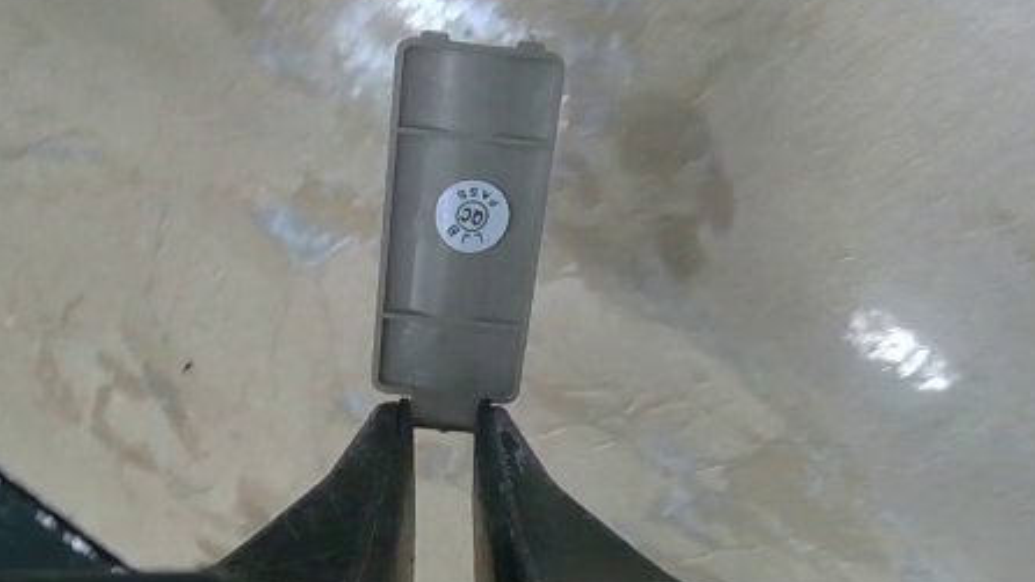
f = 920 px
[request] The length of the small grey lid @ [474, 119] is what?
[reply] Probably 6.0 centimetres.
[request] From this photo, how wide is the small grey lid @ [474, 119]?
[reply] roughly 2.3 centimetres
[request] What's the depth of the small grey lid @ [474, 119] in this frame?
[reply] About 12.7 centimetres from the camera.
